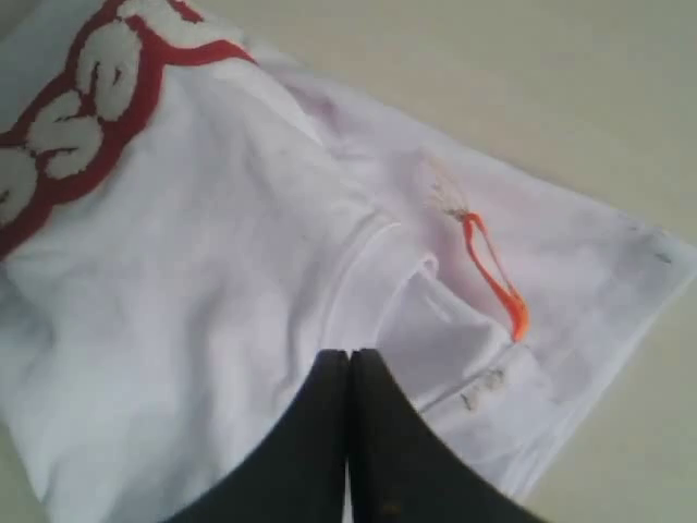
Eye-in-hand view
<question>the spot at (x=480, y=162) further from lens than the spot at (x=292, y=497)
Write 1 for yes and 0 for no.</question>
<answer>1</answer>
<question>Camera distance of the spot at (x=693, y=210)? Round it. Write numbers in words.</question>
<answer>twenty-two centimetres</answer>
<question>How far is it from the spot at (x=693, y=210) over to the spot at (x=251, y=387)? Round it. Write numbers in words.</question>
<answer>twenty centimetres</answer>
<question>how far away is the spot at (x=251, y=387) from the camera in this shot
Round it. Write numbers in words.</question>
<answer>twenty-two centimetres</answer>
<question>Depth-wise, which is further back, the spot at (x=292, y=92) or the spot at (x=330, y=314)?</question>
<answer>the spot at (x=292, y=92)</answer>
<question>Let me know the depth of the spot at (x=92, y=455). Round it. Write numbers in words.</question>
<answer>twenty-one centimetres</answer>
